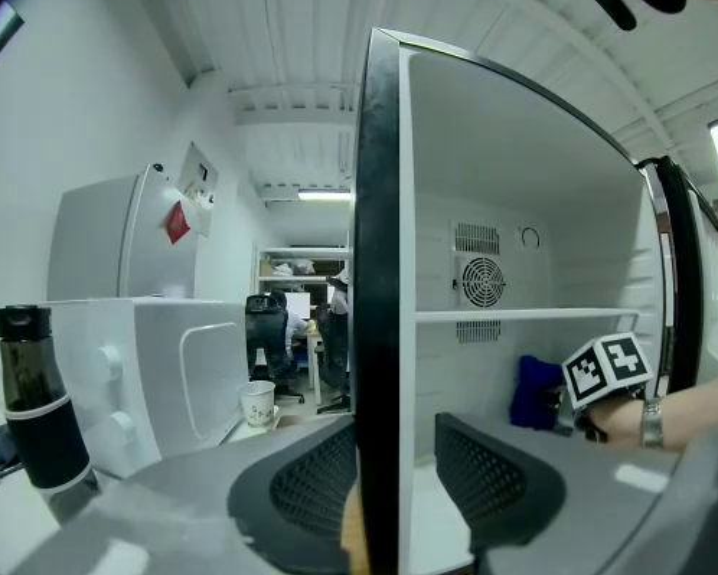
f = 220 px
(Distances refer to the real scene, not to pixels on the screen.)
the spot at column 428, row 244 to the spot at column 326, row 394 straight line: 239.9 centimeters
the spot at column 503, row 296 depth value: 31.6 centimeters
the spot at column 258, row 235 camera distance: 339.9 centimeters
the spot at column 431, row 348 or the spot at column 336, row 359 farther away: the spot at column 336, row 359
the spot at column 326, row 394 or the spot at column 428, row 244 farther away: the spot at column 326, row 394
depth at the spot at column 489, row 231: 33.0 centimeters
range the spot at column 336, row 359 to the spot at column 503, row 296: 152.2 centimeters
